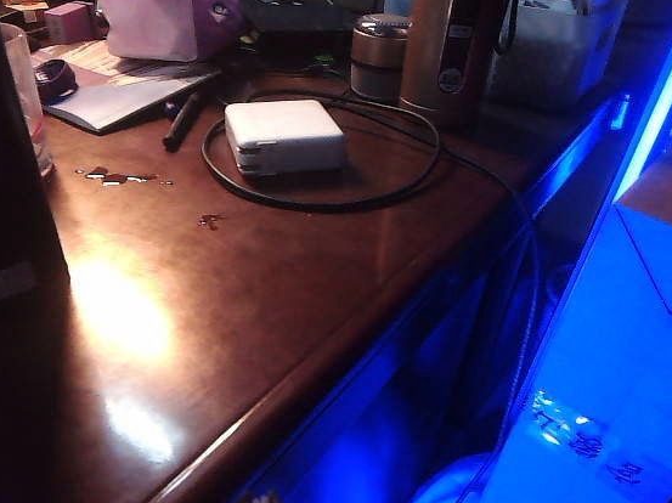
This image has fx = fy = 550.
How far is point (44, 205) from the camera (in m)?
0.27
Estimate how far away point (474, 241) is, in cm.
36.7
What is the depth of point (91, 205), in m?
0.36
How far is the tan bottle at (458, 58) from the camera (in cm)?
45.8
